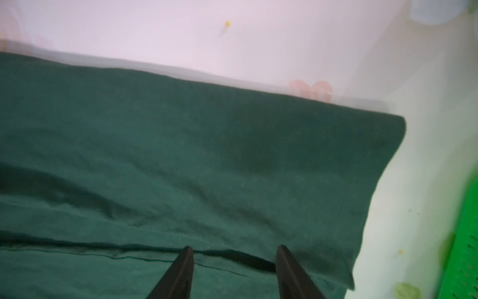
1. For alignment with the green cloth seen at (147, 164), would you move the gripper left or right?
left
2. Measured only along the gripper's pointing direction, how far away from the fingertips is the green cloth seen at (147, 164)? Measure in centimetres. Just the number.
7.1
